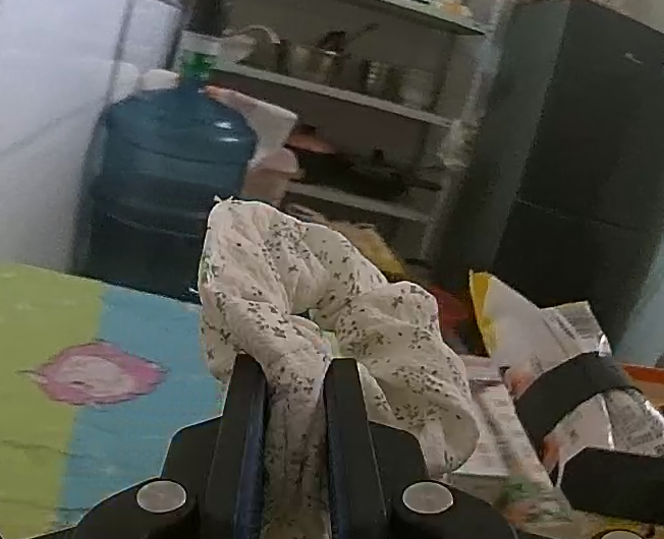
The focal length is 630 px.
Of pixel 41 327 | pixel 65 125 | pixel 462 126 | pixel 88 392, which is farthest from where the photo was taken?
pixel 462 126

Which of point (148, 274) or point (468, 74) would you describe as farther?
point (468, 74)

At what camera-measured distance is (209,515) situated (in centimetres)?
7.8

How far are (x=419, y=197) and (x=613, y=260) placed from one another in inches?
31.17

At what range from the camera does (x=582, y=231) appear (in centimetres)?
214.2

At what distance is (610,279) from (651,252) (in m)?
0.240

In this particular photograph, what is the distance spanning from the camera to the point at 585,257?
86.17 inches

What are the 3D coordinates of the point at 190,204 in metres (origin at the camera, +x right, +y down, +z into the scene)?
(-0.236, -0.107, 1.033)

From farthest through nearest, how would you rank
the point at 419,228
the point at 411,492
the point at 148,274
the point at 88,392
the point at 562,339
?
the point at 419,228, the point at 148,274, the point at 88,392, the point at 562,339, the point at 411,492

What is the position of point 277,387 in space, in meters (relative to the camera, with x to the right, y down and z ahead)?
(-0.010, 0.022, 0.115)

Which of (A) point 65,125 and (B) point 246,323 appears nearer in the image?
(B) point 246,323

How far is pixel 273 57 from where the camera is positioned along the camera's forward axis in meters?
2.104

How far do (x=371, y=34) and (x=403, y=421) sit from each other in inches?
91.95

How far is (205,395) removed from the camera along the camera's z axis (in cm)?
39.1

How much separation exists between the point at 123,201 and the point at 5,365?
2.269 feet

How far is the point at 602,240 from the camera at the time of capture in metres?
2.178

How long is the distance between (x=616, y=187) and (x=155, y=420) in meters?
2.122

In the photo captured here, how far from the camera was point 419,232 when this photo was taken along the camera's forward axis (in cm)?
228.7

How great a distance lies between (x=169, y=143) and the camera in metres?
0.980

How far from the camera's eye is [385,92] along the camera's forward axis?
229.4 cm

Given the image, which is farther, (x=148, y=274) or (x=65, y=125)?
(x=148, y=274)

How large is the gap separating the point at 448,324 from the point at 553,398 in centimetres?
121.2

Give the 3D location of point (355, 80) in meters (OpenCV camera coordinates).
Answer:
(0.093, -0.701, 2.271)
